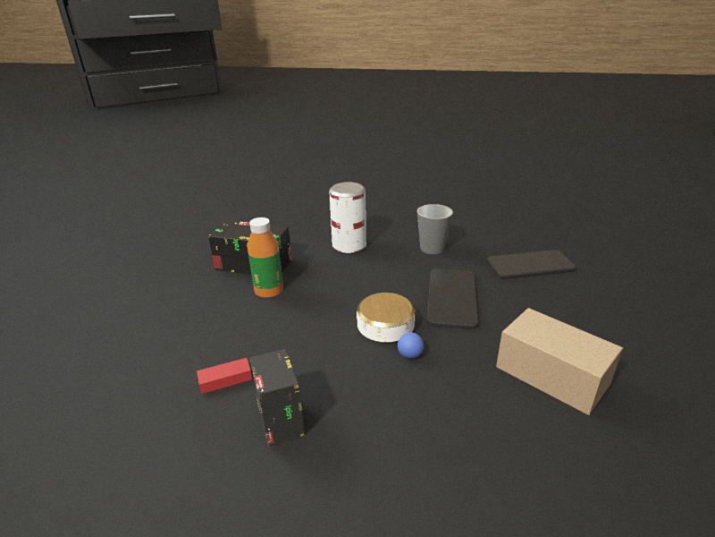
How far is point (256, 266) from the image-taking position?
0.77 m

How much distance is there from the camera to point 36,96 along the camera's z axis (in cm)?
231.7

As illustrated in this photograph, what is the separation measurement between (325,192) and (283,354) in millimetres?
693

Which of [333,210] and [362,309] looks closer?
[362,309]

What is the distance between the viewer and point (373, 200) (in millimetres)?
1131

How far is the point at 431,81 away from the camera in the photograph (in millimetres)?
2408

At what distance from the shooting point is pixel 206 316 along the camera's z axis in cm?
75.3

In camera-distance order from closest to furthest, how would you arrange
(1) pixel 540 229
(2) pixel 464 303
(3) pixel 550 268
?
(2) pixel 464 303, (3) pixel 550 268, (1) pixel 540 229

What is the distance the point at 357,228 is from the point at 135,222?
0.52 m

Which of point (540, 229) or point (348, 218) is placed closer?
point (348, 218)

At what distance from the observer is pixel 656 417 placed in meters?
0.56

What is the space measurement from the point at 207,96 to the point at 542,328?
6.716 feet

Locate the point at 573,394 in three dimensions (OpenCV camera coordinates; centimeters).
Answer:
(25.7, 14.9, 57.0)

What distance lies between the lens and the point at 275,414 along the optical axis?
1.705 ft

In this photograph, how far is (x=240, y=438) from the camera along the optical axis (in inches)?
21.66

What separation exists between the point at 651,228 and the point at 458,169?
0.50 m

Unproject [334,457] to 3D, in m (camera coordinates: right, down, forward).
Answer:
(-0.025, 0.207, 0.525)
